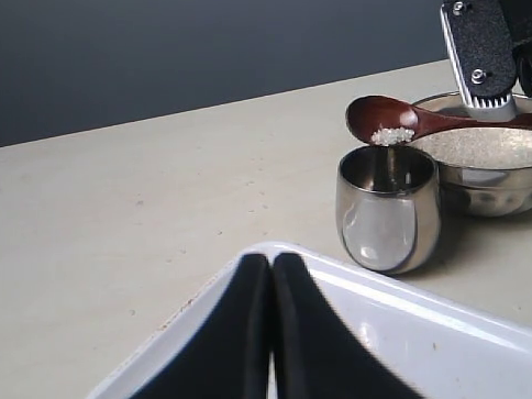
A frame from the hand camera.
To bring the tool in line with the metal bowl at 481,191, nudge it right.
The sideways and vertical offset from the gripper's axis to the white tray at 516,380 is 144 millimeters to the right and 164 millimeters down.
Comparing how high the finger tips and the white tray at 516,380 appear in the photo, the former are higher.
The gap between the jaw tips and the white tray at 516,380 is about 265 millimeters.
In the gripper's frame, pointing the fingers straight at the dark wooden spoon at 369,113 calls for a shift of 86 millimeters to the right and 57 millimeters down.
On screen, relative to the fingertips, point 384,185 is higher.
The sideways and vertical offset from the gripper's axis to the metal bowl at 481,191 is 164 millimeters to the right and 103 millimeters down.
